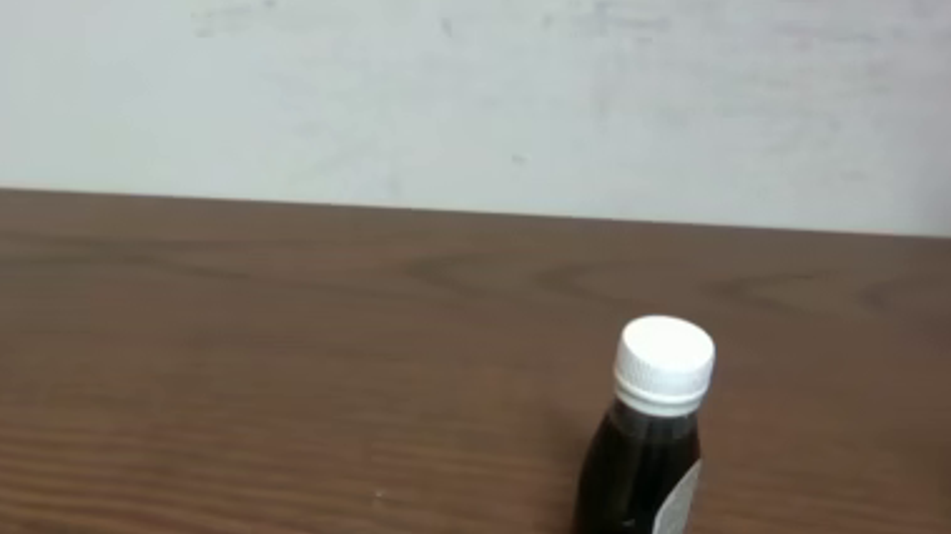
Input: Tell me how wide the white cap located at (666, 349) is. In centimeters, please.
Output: 2.8 centimeters
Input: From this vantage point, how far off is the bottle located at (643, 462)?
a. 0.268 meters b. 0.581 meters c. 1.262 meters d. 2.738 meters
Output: a
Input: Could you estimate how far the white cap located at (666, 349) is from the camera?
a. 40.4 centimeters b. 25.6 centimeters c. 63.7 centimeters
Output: b
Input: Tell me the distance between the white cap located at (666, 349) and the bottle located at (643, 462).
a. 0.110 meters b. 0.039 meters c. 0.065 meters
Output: b
